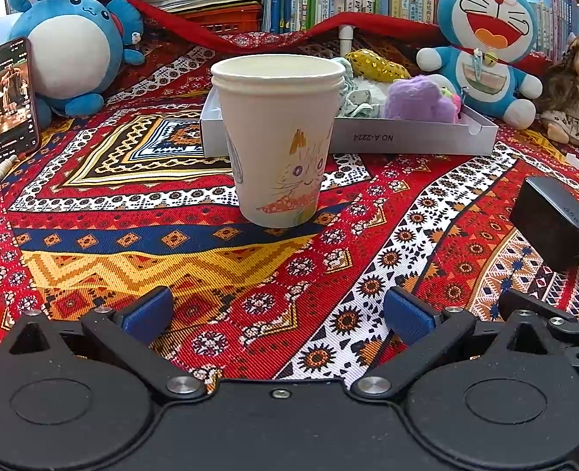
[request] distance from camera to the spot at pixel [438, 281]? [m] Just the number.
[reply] 0.168
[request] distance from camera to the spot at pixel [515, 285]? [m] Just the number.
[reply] 0.162
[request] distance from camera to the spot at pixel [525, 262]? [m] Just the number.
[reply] 0.176
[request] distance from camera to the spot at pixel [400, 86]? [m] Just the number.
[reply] 0.253
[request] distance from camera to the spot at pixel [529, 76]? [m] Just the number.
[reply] 0.371
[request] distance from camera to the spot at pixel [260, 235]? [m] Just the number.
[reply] 0.198
